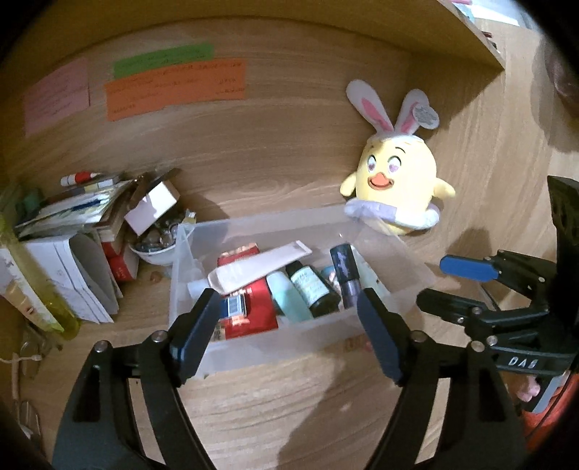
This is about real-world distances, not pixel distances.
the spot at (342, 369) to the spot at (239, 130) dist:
0.339 meters.
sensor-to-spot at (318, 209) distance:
0.295 meters.
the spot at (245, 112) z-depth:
0.289 meters.
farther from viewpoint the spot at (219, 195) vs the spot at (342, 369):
The spot at (219, 195).
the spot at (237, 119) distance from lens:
0.290 meters.
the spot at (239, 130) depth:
0.302 meters.
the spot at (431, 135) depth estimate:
0.324 meters.
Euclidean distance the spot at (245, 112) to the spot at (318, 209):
0.179 meters.
